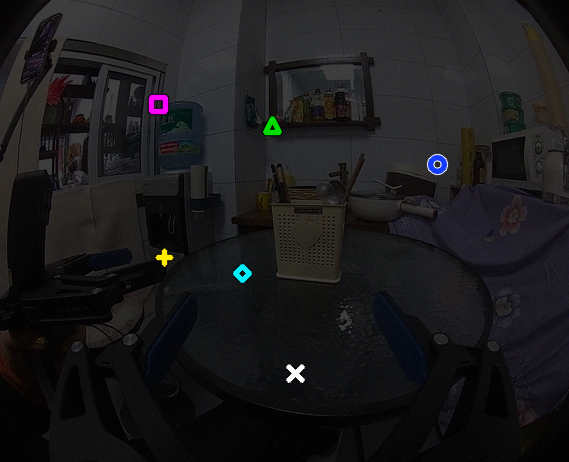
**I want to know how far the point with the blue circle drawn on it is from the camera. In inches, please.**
44.1 in.

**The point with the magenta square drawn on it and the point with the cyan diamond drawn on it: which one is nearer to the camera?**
The point with the cyan diamond drawn on it.

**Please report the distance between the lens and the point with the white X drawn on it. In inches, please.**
8.4 in.

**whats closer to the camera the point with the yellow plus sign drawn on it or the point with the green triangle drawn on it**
The point with the yellow plus sign drawn on it.

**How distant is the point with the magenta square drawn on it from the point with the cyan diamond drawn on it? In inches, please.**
51.8 in.

